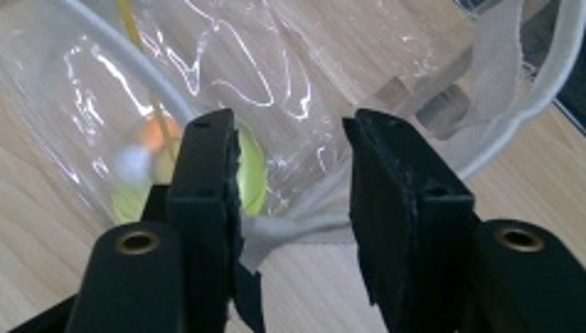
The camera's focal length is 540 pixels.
please estimate depth for the surface at (50,75) The camera is 33.5 centimeters from the surface at (50,75).
Please tell me the depth of the surface at (279,99) as seen from the camera. The depth is 37.8 centimeters.
Compute the norm of the vector from the surface at (50,75) to the surface at (11,262). approx 12.0 centimeters
Camera-to-surface at (141,279) range? About 6.3 centimeters.
